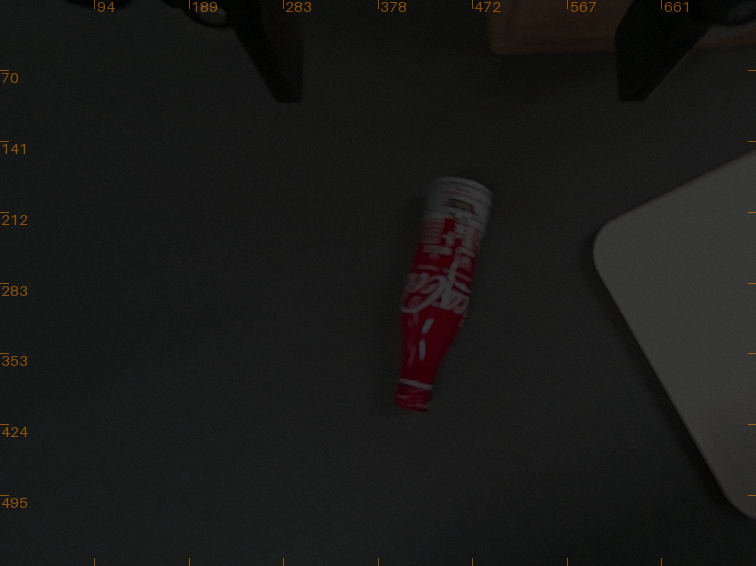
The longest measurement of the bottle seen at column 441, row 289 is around 186mm.
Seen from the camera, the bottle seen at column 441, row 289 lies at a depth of 409mm.
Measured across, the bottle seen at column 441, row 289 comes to 53mm.
